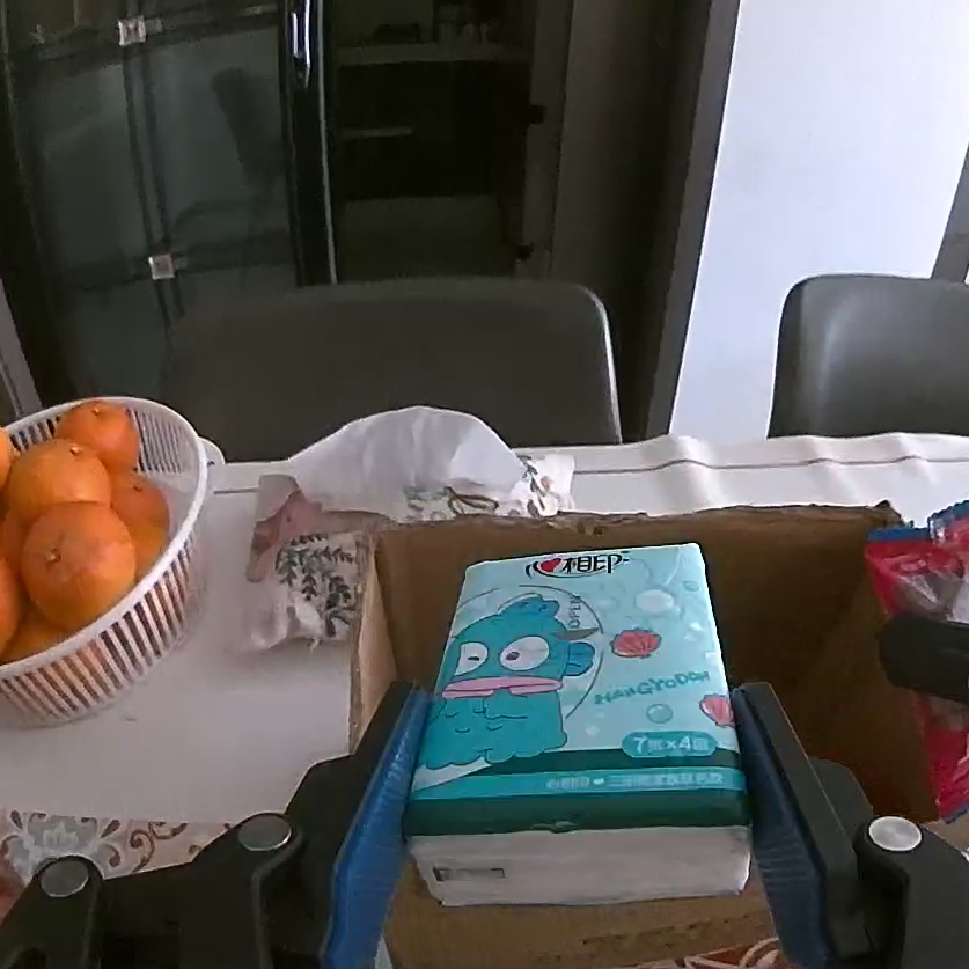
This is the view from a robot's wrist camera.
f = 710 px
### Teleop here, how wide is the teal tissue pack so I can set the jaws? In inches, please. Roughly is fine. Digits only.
2

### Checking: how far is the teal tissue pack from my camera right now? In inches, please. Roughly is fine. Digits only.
4

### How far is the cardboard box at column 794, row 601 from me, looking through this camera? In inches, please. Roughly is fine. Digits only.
13

